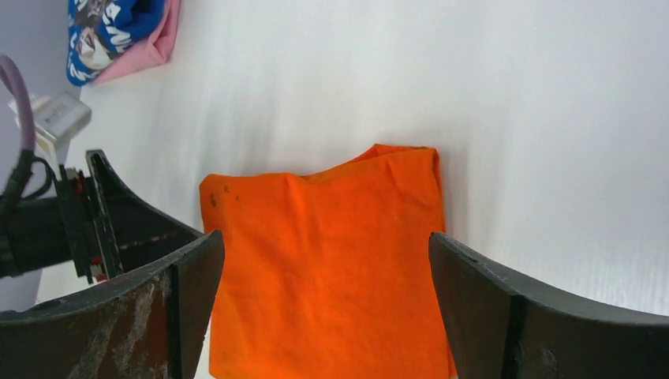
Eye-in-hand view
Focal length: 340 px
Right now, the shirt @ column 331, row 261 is 0.163 metres from the gripper tips.
